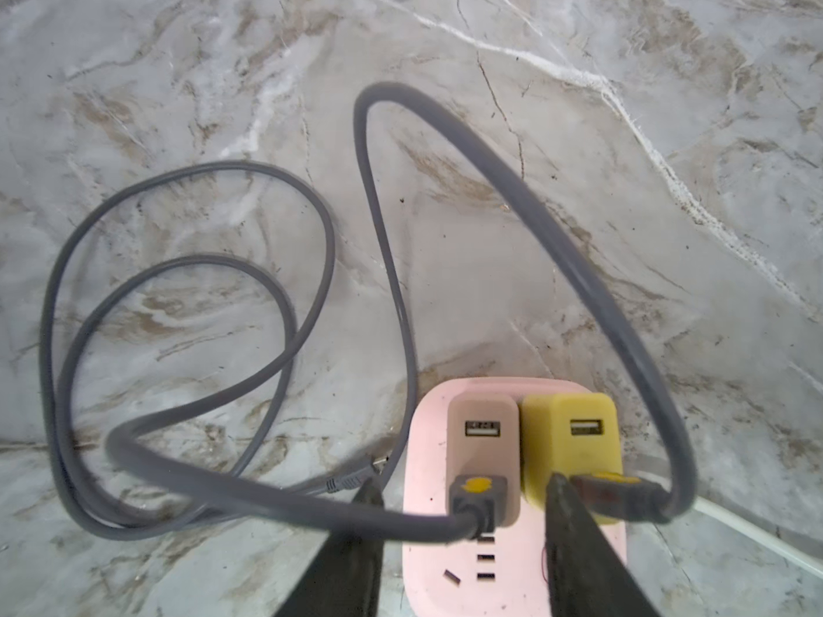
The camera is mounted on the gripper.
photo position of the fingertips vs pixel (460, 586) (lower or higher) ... higher
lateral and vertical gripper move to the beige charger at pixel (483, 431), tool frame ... 0.5 centimetres right; 2.0 centimetres down
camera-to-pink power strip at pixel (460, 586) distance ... 16.4 centimetres
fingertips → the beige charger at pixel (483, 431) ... 4.3 centimetres
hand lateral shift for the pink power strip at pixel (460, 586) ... 0.3 centimetres left
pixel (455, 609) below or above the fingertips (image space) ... below
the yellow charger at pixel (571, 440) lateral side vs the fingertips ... right
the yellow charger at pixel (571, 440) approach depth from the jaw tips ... 3.5 centimetres
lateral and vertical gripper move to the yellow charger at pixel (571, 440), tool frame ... 3.5 centimetres right; 2.1 centimetres down
